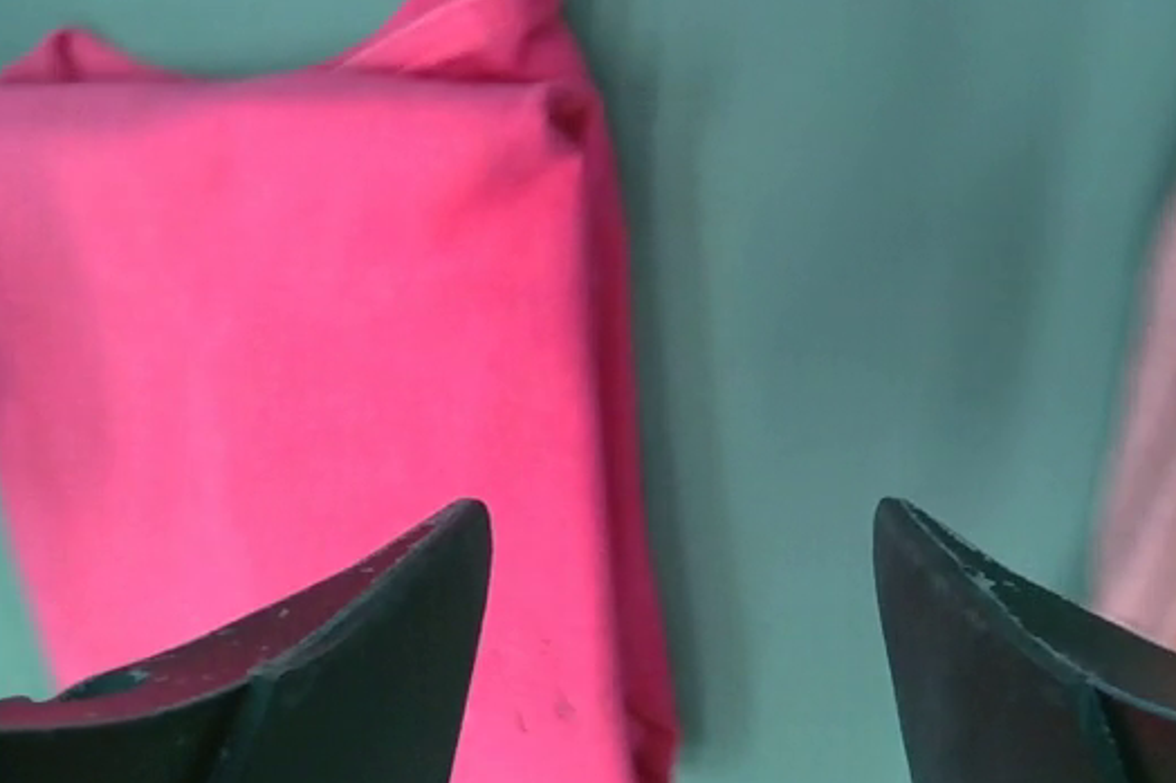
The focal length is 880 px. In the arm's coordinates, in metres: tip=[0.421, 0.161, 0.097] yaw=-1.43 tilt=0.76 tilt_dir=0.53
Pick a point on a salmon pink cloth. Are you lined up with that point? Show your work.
Salmon pink cloth: pixel (310, 308)
Going straight down, the gripper lands at: (789, 422)
Error right in the image ≈ -0.124 m
Error up in the image ≈ 0.026 m
Image right, in the arm's axes = (cos(yaw), sin(yaw)) = (cos(-1.43), sin(-1.43)) = (0.140, -0.990)
Image up, in the arm's axes = (-sin(yaw), cos(yaw)) = (0.990, 0.140)
Move = error right × image right + error up × image up = -0.124 × (0.140, -0.990) + 0.026 × (0.990, 0.140) = (0.008, 0.126) m
New position = tip + move = (0.421, 0.161) + (0.008, 0.126) = (0.429, 0.287) m
Distance to move = √(0.008² + 0.126²) = 0.126 m
Lined up (within 0.02 m)? 0.126 ≥ 0.02, so no
